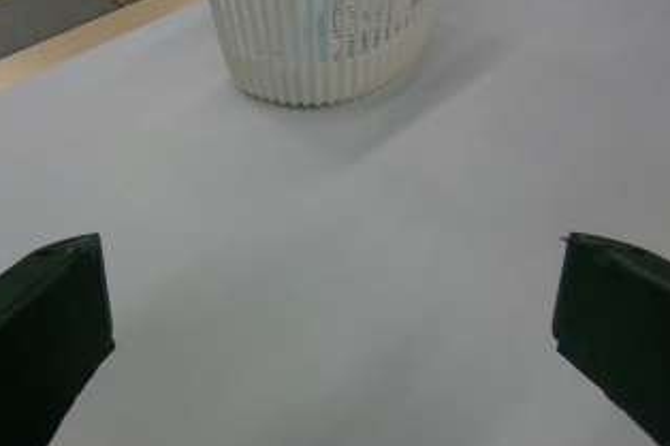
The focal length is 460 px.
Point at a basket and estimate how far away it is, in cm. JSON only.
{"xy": [323, 24], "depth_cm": 23.7}
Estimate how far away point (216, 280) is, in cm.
21.0
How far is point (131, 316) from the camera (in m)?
0.201
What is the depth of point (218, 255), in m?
0.219
